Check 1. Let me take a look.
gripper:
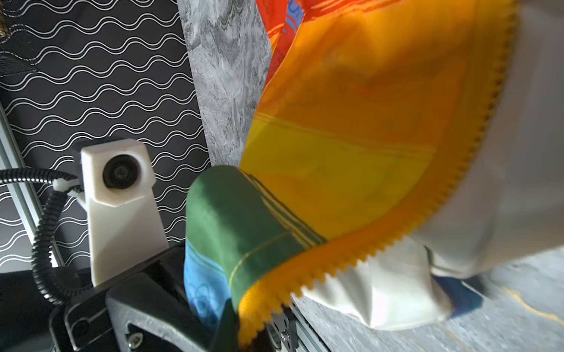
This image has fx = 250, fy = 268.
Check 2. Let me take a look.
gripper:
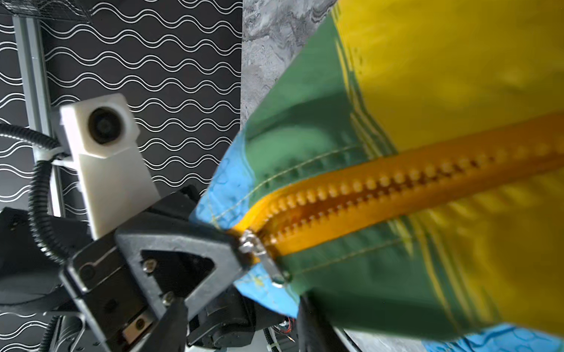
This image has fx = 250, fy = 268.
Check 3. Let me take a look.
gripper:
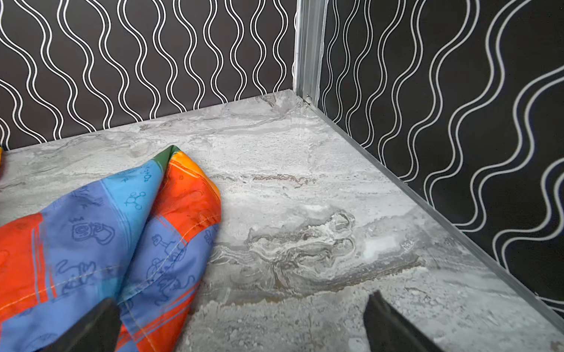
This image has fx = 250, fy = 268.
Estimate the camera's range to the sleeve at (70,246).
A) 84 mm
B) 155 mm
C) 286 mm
B)
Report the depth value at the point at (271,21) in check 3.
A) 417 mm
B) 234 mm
A)
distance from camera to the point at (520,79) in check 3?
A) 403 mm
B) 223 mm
B)
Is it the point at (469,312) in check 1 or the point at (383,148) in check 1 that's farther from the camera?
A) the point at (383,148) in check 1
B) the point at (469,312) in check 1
B)
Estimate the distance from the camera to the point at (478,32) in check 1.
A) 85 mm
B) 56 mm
A)
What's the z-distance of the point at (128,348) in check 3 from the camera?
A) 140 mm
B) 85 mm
A)
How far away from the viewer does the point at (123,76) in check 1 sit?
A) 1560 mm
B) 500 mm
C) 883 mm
B)
